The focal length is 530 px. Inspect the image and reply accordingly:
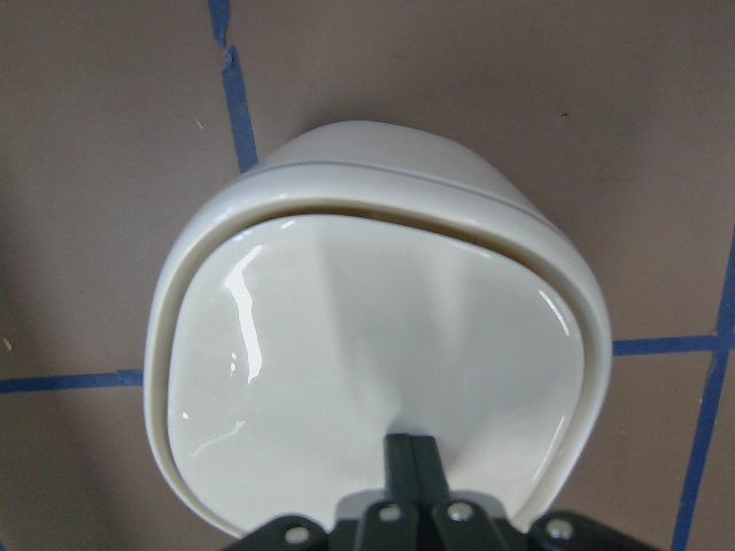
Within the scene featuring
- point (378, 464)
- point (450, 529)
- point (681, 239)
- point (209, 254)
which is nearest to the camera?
point (450, 529)

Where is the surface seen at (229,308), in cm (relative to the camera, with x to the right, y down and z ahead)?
(-3.8, 0.9, 13.9)

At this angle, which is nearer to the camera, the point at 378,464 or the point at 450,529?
the point at 450,529

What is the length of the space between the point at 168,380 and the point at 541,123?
0.194m

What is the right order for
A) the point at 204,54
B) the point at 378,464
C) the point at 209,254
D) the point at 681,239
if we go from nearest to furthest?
1. the point at 209,254
2. the point at 378,464
3. the point at 204,54
4. the point at 681,239

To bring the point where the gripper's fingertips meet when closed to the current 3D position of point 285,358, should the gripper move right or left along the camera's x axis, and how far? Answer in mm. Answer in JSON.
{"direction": "left", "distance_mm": 35}

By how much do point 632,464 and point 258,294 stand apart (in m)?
0.290

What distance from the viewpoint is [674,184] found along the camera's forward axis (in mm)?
255

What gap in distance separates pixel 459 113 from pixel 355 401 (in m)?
0.152

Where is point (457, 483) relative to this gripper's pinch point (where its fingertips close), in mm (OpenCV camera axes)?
(15, 5, 3)

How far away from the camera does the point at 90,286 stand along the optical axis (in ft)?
0.955

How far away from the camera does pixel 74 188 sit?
26.8cm

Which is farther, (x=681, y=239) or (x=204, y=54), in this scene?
(x=681, y=239)

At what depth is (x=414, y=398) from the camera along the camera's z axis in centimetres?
15.0

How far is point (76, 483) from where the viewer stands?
1.157 ft

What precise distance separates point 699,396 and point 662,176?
0.451ft

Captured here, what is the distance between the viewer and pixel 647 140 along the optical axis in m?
0.247

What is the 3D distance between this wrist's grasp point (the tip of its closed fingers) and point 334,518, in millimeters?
31

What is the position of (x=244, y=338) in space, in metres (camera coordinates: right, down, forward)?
(-0.035, 0.018, 0.143)

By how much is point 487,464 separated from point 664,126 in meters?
0.182

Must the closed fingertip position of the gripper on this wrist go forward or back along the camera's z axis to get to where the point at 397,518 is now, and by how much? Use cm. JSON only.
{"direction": "back", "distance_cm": 4.8}

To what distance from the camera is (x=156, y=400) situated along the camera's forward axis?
0.155 metres

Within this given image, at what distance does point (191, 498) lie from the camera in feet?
0.553

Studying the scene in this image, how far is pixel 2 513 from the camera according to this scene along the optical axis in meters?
0.368

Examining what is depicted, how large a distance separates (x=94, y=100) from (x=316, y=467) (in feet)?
0.660

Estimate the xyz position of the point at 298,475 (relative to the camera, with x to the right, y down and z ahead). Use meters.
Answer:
(-0.024, 0.063, 0.164)

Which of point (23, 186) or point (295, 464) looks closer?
point (295, 464)
